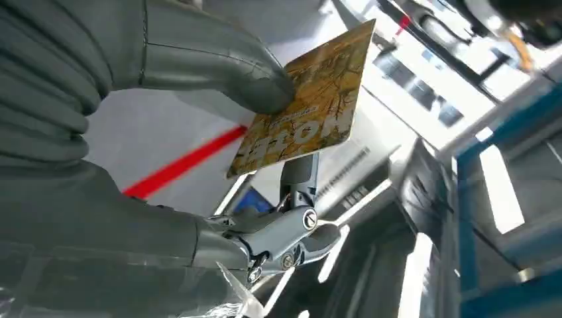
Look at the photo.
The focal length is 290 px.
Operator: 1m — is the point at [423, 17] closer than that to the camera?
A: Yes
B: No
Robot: B: No
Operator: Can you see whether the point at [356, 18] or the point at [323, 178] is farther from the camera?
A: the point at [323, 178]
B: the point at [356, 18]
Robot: A: the point at [323, 178]
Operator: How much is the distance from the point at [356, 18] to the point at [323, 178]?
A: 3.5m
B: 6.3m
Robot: A: 3.5m
